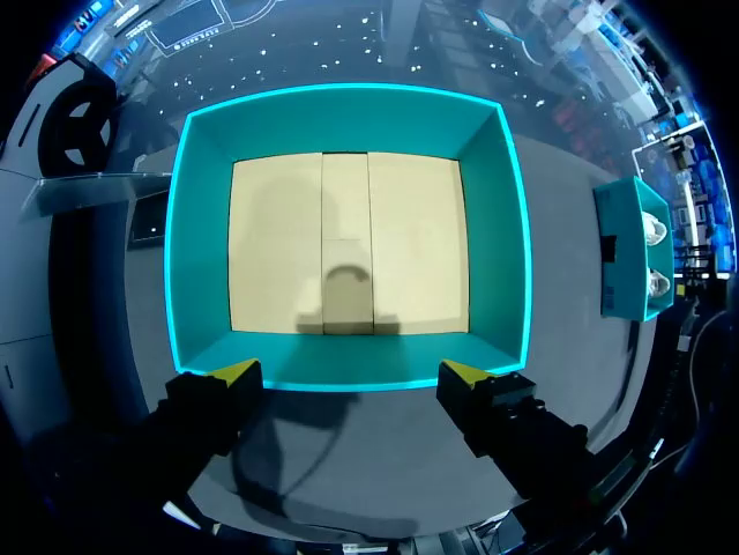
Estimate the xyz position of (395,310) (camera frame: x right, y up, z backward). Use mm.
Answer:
(47, -46, -331)

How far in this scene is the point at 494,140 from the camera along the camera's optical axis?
223 mm

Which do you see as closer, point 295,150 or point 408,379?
point 408,379

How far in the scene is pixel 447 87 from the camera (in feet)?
1.104

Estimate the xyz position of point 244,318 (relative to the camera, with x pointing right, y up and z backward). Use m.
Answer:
(-0.172, -0.061, -0.327)

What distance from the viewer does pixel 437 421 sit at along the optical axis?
345 millimetres

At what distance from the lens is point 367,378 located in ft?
0.684

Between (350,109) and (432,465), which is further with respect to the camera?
(432,465)

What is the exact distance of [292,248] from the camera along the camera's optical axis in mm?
327

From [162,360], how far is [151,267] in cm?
17.3

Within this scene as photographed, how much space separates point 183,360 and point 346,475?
35.3 cm

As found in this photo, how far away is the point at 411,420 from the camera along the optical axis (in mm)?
343

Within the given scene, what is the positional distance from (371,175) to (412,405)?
1.162 ft

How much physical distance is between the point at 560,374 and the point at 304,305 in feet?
1.720

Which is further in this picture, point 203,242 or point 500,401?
point 203,242

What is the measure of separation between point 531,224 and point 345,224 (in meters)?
0.320

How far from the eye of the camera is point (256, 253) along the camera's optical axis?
1.069 feet

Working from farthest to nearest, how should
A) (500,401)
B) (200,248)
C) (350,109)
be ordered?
(200,248)
(350,109)
(500,401)

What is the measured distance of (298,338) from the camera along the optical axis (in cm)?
31.2

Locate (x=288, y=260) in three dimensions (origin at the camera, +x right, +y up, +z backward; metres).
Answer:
(-0.101, 0.022, -0.327)

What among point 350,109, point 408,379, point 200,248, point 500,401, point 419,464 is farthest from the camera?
point 419,464

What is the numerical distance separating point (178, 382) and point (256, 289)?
0.914 feet

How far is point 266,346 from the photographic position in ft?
0.910
